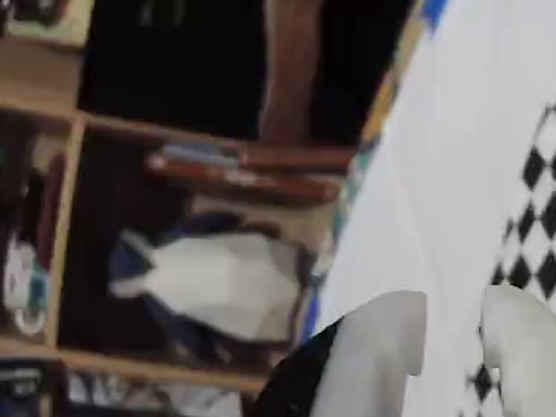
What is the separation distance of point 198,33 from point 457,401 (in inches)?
33.61

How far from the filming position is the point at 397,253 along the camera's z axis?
59.3 centimetres

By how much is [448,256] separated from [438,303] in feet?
0.103

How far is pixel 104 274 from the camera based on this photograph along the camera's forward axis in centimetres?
153.2

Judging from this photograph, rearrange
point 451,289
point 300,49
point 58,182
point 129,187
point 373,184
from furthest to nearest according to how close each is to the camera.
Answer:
point 129,187 > point 58,182 > point 300,49 > point 373,184 > point 451,289

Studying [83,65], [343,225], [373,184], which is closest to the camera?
[373,184]

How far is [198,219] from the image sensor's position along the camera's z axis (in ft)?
5.006

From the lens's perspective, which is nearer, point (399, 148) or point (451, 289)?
point (451, 289)

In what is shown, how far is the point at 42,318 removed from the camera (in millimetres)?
1452

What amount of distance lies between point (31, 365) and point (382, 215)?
842 mm

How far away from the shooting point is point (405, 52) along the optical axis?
64.2cm

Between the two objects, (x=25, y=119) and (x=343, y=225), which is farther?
(x=25, y=119)

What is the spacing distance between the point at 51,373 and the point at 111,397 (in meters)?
0.113

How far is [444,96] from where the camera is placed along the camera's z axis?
0.547 metres

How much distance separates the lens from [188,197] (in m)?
1.553

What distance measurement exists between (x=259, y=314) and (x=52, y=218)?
0.419 meters

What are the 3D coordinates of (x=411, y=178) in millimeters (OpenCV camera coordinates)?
(97, -22, 586)

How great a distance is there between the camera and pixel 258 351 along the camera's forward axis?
5.049 ft

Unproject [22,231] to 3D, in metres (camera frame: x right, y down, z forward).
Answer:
(-0.486, 0.047, 1.433)

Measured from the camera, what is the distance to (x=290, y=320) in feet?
4.853

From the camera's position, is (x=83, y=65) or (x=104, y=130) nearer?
(x=83, y=65)

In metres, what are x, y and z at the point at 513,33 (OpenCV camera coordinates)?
(0.137, -0.103, 0.456)

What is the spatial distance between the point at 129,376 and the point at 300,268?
398 millimetres
